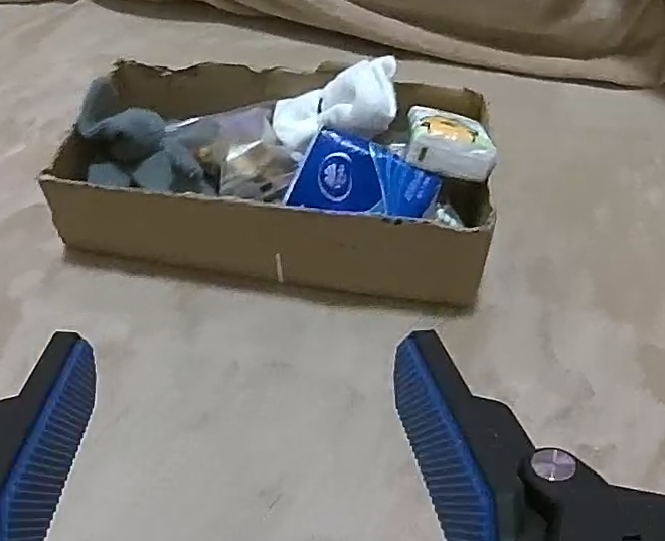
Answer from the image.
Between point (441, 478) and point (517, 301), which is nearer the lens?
Point (441, 478)
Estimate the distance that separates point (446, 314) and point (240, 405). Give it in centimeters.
12.4 centimeters
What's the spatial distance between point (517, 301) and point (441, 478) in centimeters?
27.2 centimeters
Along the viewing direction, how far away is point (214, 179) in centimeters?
35.6 centimeters
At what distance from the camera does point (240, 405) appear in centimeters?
31.7 centimeters
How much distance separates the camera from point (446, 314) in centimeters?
34.8 centimeters
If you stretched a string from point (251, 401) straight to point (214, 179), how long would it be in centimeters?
13.1 centimeters
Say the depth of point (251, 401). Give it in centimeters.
31.8 centimeters
